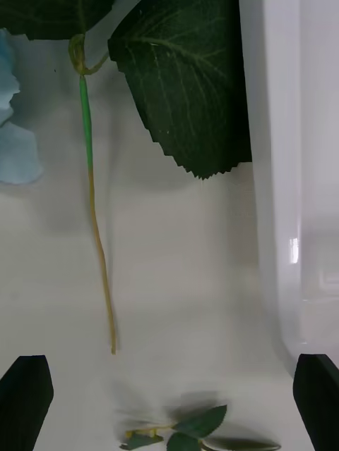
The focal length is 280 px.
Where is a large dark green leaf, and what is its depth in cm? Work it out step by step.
Pixel: (187, 85)
Edge pixels: (131, 93), (244, 83)
Size in pixels = sqrt((244 - 131)^2 + (93 - 83)^2) = 113 px
Real size ≈ 4.7 cm
Depth = focal length * real size / size in pixels = 280 * 4.7 / 113 = 11.6 cm
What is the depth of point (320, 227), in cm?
15.7
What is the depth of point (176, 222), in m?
0.174
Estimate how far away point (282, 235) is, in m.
0.130
